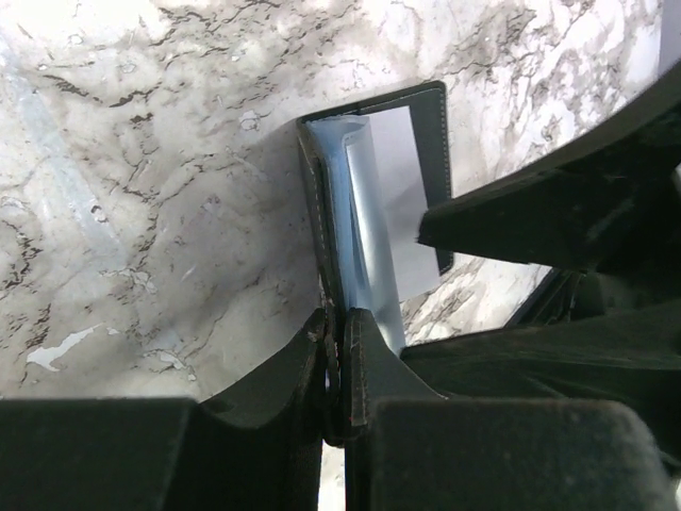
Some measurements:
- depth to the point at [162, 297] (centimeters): 16.1
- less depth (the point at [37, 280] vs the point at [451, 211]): point at [37, 280]
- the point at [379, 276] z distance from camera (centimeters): 15.1
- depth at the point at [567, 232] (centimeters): 17.4
